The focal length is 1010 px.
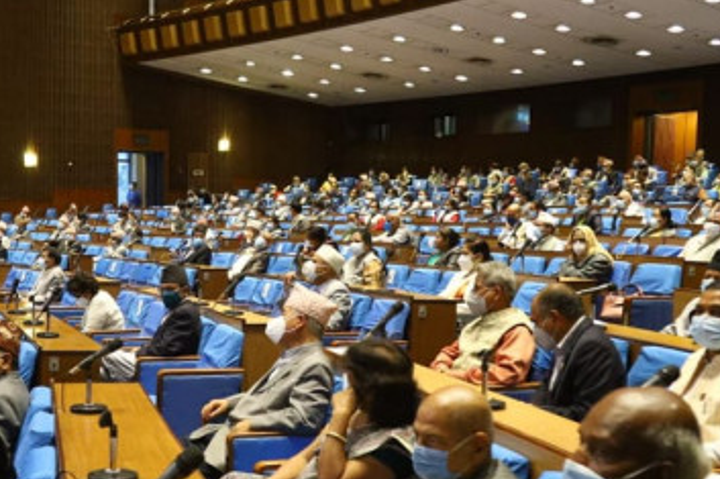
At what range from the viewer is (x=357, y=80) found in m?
24.4

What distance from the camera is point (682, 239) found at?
1117 cm

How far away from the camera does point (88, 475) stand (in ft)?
9.42

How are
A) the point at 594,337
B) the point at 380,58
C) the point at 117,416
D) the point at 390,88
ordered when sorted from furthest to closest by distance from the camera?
1. the point at 390,88
2. the point at 380,58
3. the point at 594,337
4. the point at 117,416

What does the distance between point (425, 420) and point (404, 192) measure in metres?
17.7

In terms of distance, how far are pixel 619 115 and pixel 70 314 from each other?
16892mm

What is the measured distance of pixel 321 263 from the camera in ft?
20.7

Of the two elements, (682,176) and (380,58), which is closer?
(682,176)

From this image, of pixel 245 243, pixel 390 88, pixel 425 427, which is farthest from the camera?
pixel 390 88

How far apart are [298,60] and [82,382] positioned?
58.3ft

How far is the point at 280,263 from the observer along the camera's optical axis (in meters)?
10.6

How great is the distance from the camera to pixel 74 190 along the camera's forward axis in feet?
76.2

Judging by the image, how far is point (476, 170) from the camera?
83.8 feet

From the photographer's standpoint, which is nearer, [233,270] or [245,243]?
[233,270]

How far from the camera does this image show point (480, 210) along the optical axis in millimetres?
16986

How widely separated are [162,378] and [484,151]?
2083 cm

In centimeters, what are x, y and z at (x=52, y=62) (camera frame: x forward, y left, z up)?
(2270, 702, 405)

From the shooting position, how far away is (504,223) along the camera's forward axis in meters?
14.2

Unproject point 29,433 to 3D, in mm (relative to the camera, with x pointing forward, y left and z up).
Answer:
(3345, 1141, -668)

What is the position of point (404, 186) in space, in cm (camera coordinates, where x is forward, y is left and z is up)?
(2171, -89, 109)

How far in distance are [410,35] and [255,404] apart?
1581 centimetres

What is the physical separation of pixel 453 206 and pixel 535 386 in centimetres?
1235

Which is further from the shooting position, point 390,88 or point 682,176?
point 390,88
